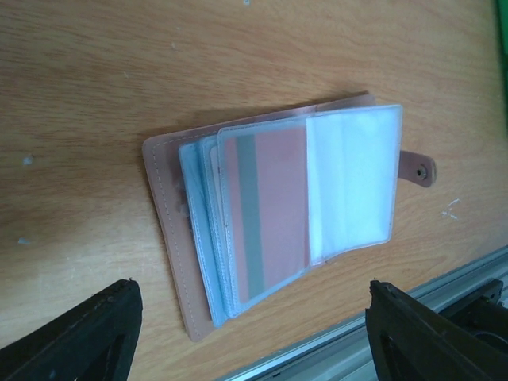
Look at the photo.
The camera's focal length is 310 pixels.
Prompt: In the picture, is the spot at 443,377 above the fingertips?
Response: No.

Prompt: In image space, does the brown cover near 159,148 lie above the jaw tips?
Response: Yes.

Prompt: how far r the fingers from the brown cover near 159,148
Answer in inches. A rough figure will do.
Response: Approximately 3 inches.

